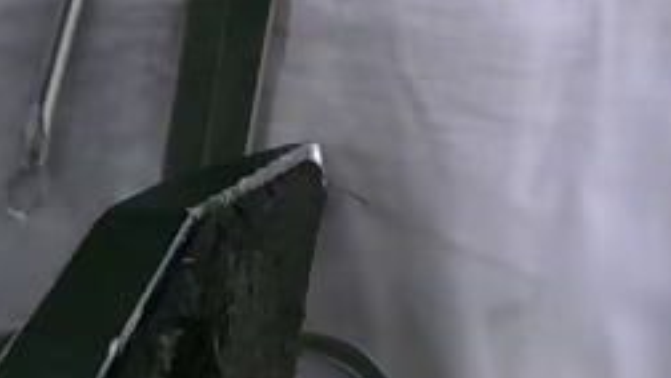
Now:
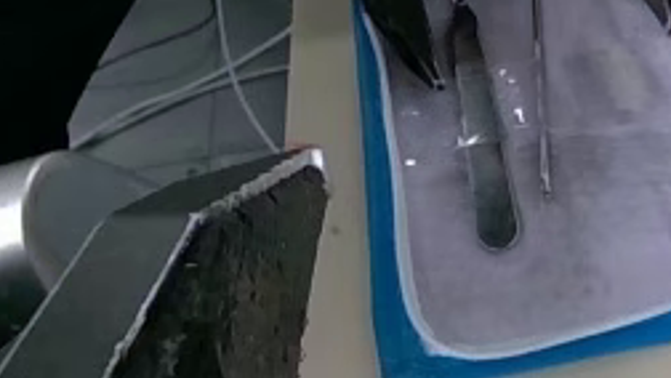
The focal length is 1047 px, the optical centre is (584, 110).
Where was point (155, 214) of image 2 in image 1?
on the gripper
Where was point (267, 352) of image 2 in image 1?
on the gripper
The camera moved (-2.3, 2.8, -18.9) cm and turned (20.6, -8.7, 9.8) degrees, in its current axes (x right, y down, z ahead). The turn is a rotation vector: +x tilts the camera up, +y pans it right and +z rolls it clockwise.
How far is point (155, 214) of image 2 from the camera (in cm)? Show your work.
Same point in image 1: it moves with the camera, so can't triangulate
Depth by eye ≈ 7.3 cm
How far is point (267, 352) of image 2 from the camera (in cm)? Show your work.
Same point in image 1: it moves with the camera, so can't triangulate
Depth by eye ≈ 8.2 cm
